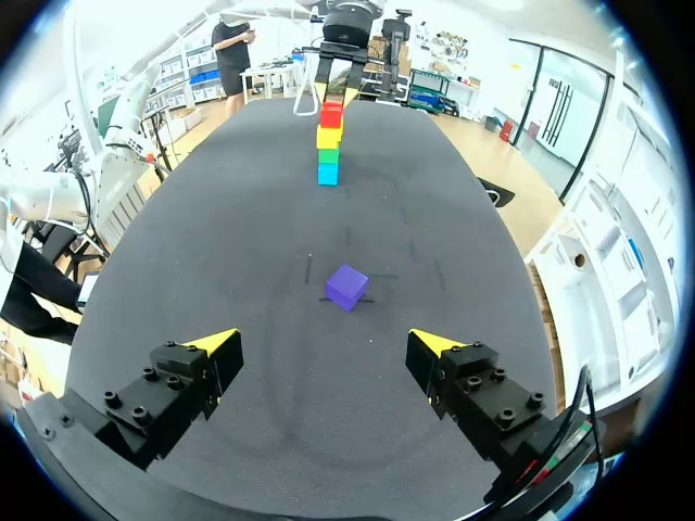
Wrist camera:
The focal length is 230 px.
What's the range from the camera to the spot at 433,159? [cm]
44.6cm
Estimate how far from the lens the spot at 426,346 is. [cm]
8.4cm
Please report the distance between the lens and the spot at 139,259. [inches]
10.0in
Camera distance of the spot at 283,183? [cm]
35.9cm
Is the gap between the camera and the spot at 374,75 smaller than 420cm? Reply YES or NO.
YES
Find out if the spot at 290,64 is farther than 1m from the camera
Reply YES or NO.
YES
